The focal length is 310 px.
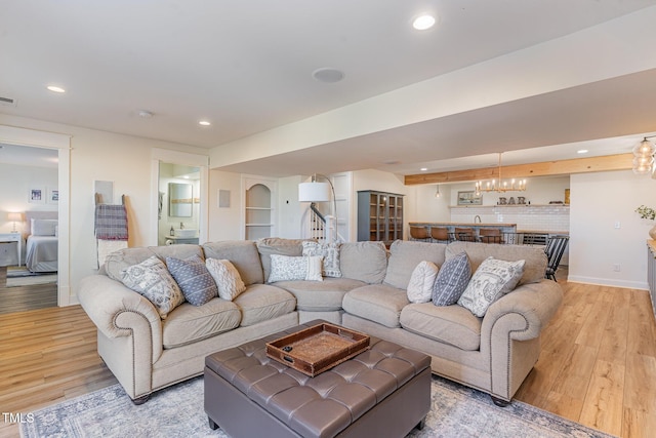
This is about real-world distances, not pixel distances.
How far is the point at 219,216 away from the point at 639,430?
214 inches

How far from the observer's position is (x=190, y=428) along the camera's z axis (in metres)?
1.78

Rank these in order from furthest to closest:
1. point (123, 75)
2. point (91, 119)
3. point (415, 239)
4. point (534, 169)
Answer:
1. point (415, 239)
2. point (534, 169)
3. point (91, 119)
4. point (123, 75)

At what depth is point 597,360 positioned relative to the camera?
2.63 meters

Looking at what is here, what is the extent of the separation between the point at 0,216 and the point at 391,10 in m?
9.36

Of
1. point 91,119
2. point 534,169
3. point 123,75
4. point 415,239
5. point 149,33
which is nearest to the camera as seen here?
point 149,33

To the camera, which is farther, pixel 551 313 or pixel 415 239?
pixel 415 239

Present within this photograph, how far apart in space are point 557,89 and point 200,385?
3180mm

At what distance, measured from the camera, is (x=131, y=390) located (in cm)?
197

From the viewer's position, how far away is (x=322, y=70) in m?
2.48

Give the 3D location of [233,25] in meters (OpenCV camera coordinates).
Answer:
(-0.60, -1.22, 1.94)

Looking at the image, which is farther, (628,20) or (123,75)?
(123,75)

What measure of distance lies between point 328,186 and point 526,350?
102 inches

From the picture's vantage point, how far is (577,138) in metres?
3.12

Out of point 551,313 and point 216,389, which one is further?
point 551,313

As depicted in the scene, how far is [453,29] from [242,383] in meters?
2.38

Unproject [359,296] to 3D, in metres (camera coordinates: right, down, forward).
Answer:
(0.28, 0.71, 2.81)

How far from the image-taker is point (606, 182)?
217 inches

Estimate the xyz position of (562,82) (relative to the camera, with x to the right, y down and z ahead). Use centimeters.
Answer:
(152, -88, 200)

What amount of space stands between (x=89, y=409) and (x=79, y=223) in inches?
130

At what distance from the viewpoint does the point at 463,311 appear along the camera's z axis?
230 centimetres

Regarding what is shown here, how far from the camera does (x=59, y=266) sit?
4184mm

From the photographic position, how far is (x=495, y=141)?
332 centimetres
